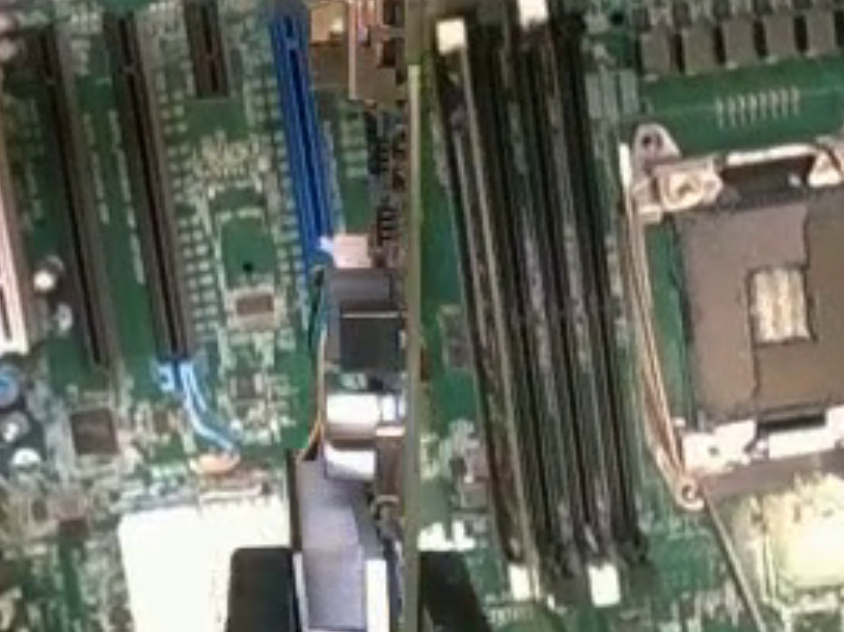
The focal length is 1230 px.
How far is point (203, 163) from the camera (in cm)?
31.6
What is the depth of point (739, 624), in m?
0.326
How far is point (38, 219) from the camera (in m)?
0.318
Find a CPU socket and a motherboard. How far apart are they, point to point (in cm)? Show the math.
CPU socket: at (773, 259), depth ≈ 31.3 cm
Motherboard: at (745, 191), depth ≈ 31.2 cm
Offset across the image ≈ 1.9 cm
Depth offset = 31.3 − 31.2 = 0.1 cm
Distance = √(offset across the image² + depth offset²) = √(1.9² + 0.1²) = 1.9 cm
